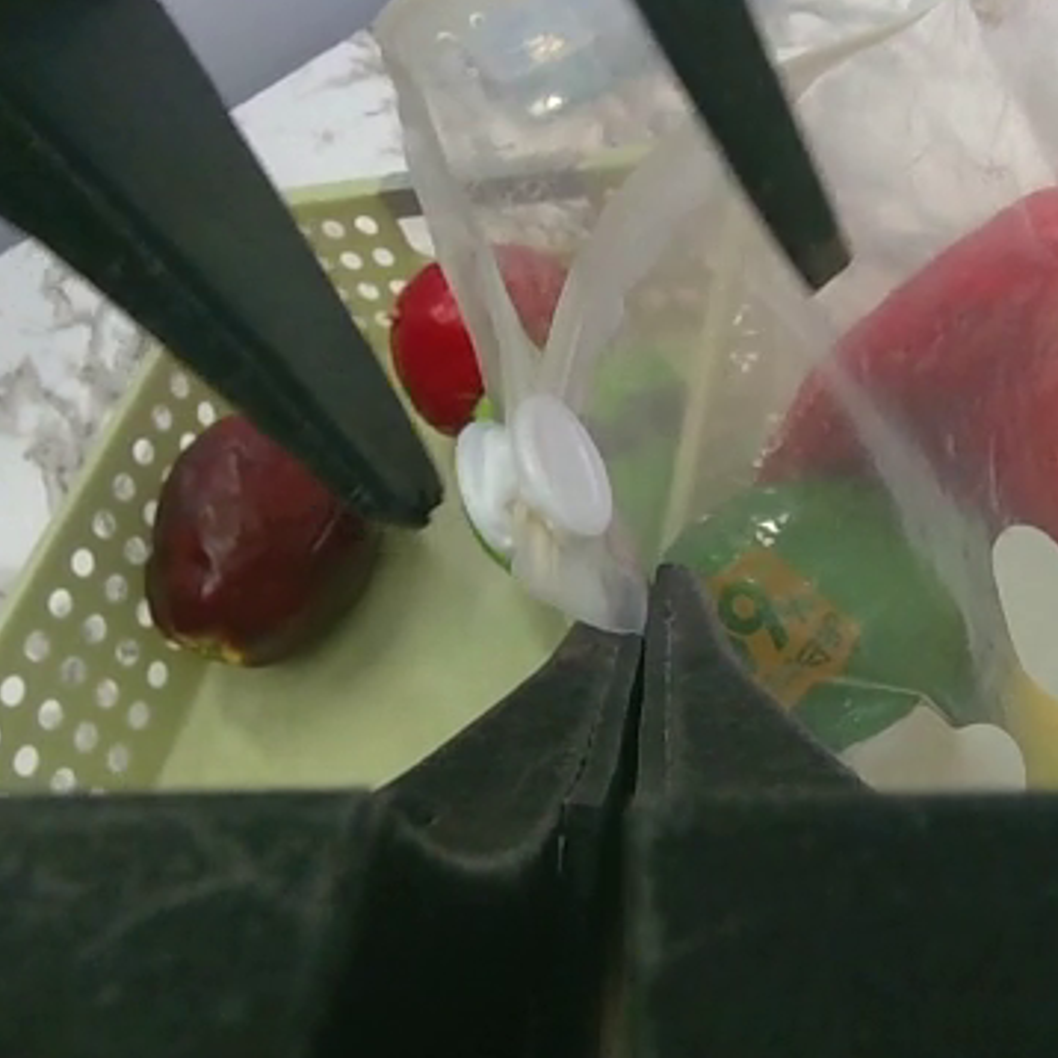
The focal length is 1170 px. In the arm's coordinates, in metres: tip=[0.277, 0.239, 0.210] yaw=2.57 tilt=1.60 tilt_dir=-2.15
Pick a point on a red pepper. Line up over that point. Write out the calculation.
Red pepper: pixel (435, 359)
Spot straight below the gripper: (859, 1019)
Error right in the picture ≈ -0.116 m
Error up in the picture ≈ 0.199 m
Picture right, in the arm's axes = (cos(yaw), sin(yaw)) = (cos(2.57), sin(2.57)) = (-0.841, 0.541)
Picture up, in the arm's axes = (-sin(yaw), cos(yaw)) = (-0.541, -0.841)
Move = error right · picture right + error up · picture up = -0.116 · (-0.841, 0.541) + 0.199 · (-0.541, -0.841) = (-0.010, -0.230) m
New position = tip + move = (0.277, 0.239) + (-0.010, -0.230) = (0.267, 0.009) m
Distance to move = √((-0.010)² + (-0.230)²) = 0.230 m
Lined up before moving (within 0.02 m)? 0.230 ≥ 0.02, so no
